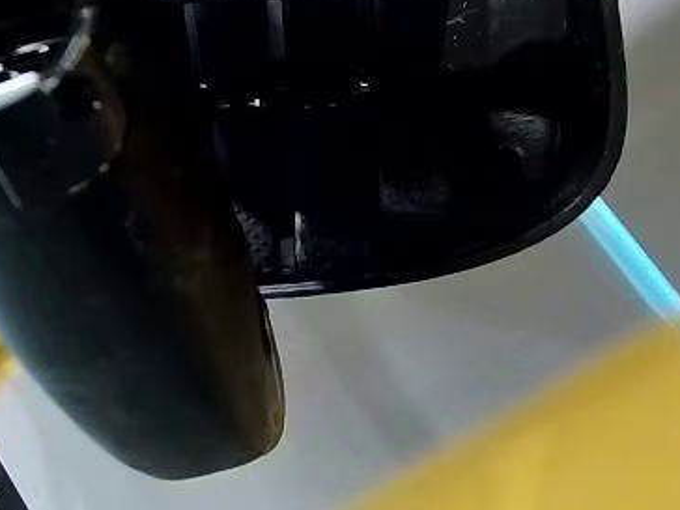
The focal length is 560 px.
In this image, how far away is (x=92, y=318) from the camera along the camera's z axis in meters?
0.065

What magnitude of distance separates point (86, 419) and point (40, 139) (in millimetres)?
53

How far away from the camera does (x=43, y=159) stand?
5.3cm

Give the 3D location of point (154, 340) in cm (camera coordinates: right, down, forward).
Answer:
(-2.4, 1.1, 7.0)

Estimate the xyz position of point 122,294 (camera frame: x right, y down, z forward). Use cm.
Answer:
(-2.6, 0.5, 6.5)

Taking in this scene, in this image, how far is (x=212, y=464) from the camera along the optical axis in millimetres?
93

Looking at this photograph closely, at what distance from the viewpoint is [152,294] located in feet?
0.220

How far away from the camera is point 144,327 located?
0.225 ft

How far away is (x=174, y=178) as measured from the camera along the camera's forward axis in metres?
0.064

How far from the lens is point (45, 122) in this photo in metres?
0.051

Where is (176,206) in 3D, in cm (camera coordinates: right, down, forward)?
(-2.0, -0.6, 6.6)

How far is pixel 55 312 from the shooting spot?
0.207ft

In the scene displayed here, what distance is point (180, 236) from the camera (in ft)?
0.220

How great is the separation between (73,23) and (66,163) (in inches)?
0.56
